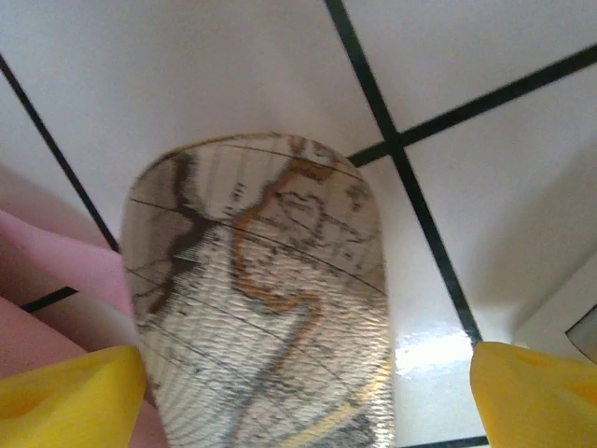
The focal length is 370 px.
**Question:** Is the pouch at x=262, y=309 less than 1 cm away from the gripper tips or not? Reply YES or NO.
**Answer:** NO

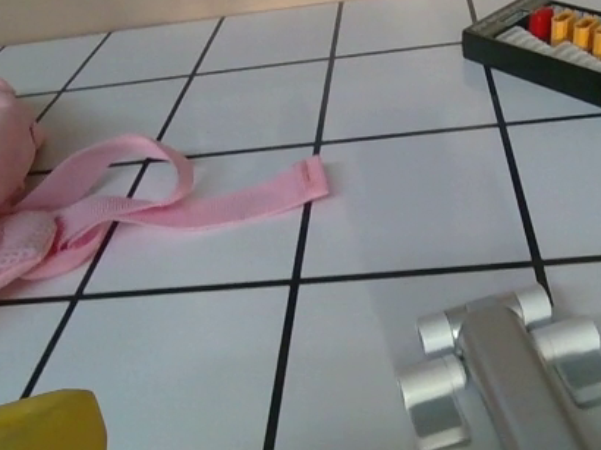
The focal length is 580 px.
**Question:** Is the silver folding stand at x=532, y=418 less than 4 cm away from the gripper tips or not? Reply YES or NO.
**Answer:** NO

